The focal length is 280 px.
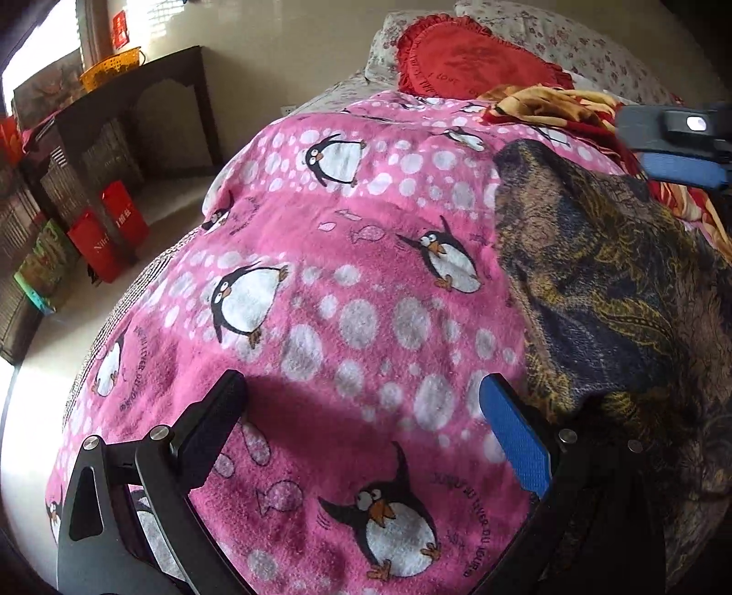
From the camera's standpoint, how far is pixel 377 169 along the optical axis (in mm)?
194

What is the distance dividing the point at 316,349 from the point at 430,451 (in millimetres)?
65

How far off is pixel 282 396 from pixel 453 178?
17.0 centimetres

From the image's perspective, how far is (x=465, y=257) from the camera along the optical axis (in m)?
0.155

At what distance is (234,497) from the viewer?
82 millimetres

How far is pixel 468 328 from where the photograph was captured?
128mm

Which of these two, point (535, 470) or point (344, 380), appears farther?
point (344, 380)

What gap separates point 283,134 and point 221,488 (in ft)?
0.876

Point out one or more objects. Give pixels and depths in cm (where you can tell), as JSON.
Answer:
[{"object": "penguin blanket", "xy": [348, 293], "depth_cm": 13.1}, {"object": "dark patterned garment", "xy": [609, 284]}]

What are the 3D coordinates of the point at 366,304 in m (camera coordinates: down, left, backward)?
(0.002, -0.002, -0.128)

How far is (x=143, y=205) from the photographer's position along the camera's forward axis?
1231 millimetres

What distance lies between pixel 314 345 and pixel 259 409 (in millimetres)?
36

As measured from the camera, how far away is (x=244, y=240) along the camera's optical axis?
6.95 inches

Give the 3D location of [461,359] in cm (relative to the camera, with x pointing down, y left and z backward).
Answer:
(2.7, -4.5, -12.1)

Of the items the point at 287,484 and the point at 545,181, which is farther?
the point at 545,181

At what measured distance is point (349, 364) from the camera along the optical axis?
11.6cm

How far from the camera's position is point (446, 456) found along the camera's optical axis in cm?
10.2

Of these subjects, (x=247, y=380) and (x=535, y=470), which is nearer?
(x=535, y=470)
